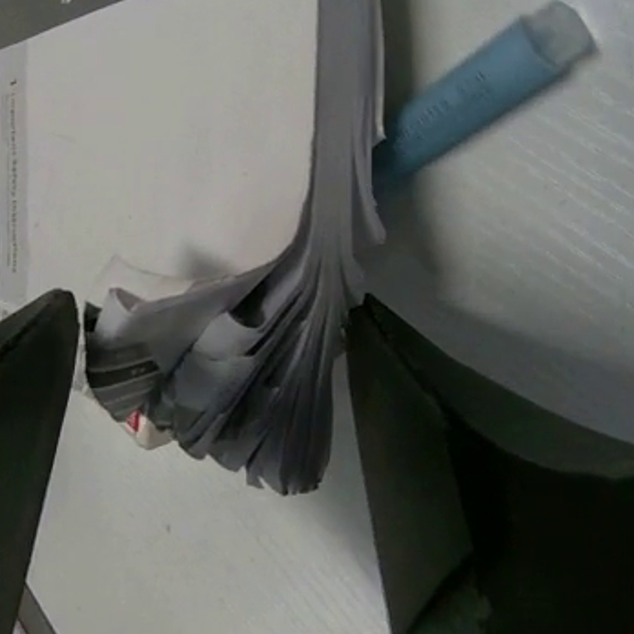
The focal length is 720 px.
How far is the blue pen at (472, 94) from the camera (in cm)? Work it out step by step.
Physical span ≈ 1.3 cm
Edge pixels: (453, 67), (492, 122)
Span in the image = sqrt((492 - 453)^2 + (122 - 67)^2) = 67 px
Depth = focal length * physical span / span in the image = 720 * 1.3 / 67 = 14.0 cm
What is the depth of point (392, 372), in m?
0.101
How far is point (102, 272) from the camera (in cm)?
17.0
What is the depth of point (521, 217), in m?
0.132
